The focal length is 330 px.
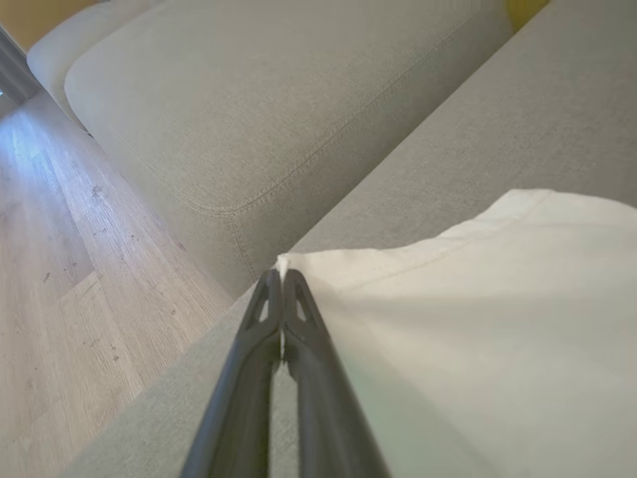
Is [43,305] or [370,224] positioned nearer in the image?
[370,224]

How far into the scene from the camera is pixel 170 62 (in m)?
0.592

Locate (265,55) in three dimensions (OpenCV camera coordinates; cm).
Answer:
(-7.8, -27.1, 48.0)

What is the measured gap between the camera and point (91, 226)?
100.3 centimetres

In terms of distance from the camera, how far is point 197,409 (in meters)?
0.186

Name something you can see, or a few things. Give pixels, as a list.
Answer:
- white sleeve [487,318]

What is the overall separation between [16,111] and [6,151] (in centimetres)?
78.7

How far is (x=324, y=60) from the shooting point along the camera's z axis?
433mm

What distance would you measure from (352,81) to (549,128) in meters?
0.230

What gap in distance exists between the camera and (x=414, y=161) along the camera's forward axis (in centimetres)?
27.9

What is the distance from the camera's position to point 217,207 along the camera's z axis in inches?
14.13

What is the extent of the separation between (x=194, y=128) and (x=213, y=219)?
5.97 inches

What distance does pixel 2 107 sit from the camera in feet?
7.450

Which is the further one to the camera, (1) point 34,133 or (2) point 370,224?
(1) point 34,133

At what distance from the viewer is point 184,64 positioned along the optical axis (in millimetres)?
560

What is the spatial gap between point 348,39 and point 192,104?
0.769ft

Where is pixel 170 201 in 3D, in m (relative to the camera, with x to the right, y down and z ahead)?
(-0.199, -0.051, 0.418)
